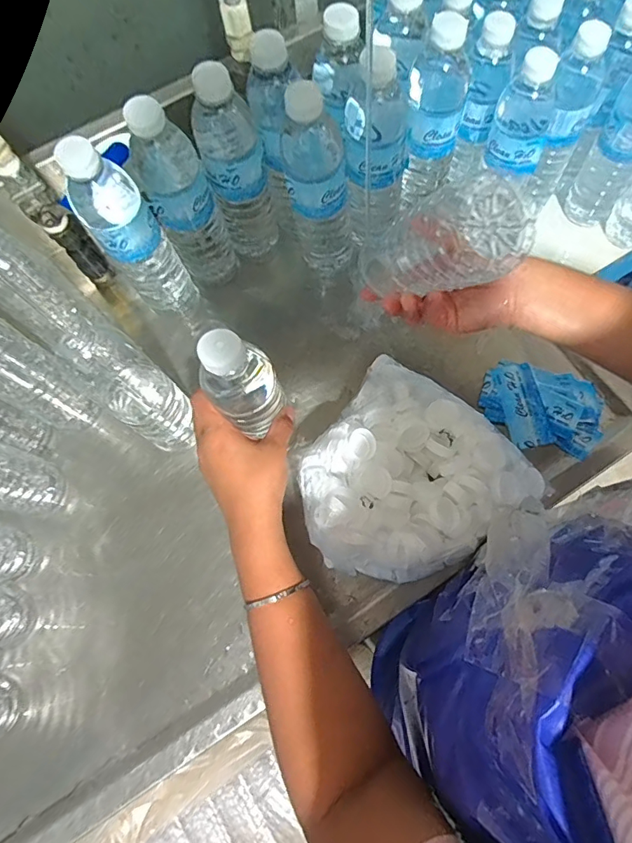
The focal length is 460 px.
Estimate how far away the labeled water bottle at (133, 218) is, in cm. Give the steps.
Endpoints: (62, 138), (189, 315)
Actual span: about 22.0 cm
Apparent span = sqrt((189 - 62)^2 + (315 - 138)^2) = 218 px
Depth = focal length * actual span / apparent span = 460 * 22.0 / 218 = 46.4 cm
